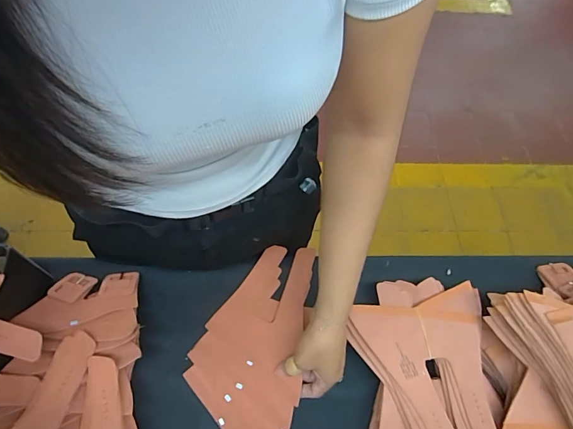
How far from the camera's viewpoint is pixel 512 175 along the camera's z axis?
5.247 feet

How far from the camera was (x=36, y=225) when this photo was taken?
1.382 metres

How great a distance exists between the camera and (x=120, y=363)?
1.406ft

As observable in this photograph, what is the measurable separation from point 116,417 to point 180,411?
0.093 m

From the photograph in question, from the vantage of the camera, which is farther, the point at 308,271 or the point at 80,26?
the point at 308,271

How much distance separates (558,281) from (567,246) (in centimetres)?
105.4

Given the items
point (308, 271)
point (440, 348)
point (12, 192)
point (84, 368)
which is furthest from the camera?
point (12, 192)

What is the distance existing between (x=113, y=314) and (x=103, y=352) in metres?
0.048

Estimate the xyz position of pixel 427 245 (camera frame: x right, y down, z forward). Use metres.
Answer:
(0.523, 0.118, 1.416)

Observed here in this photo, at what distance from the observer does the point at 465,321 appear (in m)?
0.487

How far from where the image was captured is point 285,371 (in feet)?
1.508

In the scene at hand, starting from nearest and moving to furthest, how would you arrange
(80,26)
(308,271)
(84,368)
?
(80,26) → (84,368) → (308,271)

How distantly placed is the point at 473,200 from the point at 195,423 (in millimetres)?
1412

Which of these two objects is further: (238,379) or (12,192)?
(12,192)

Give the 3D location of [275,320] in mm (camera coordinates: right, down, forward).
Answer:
(-16, 149, 521)

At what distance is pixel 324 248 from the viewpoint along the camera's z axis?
0.415 meters

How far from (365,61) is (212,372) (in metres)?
0.408

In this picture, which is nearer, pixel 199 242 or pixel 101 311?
pixel 199 242

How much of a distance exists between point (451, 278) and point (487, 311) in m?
0.091

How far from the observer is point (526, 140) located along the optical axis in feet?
5.521

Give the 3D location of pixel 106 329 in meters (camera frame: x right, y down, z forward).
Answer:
(-0.218, 0.140, 0.449)

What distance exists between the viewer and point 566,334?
399 millimetres

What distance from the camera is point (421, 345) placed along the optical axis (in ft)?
1.527
